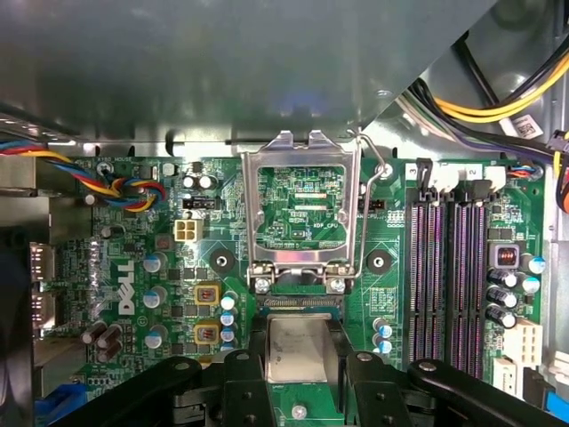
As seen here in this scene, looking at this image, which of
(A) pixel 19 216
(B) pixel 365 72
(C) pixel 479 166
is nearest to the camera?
(B) pixel 365 72

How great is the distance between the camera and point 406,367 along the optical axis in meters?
0.17

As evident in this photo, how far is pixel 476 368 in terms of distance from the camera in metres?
0.17

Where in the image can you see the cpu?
[302, 348]

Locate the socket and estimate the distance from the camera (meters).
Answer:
(302, 302), 0.163 meters

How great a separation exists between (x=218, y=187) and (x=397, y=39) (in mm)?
115

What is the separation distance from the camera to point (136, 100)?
106mm

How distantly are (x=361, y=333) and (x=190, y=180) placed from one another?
0.355 ft

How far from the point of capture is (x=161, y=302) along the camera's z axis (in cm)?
16.7

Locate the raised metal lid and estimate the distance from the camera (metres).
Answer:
[302, 257], 0.161 metres

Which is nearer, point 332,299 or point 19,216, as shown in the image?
point 19,216

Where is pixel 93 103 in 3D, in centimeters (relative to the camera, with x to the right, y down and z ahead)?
(-6.0, -3.7, 11.1)

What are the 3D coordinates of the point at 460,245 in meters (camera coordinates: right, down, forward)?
(0.083, 0.012, 0.163)

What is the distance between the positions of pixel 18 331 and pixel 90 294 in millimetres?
53

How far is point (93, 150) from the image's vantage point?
6.92 inches

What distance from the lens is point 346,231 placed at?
0.16 metres

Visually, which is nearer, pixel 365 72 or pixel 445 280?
pixel 365 72

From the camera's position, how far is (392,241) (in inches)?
6.64

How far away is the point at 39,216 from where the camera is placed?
0.14 metres

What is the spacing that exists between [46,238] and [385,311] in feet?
0.50
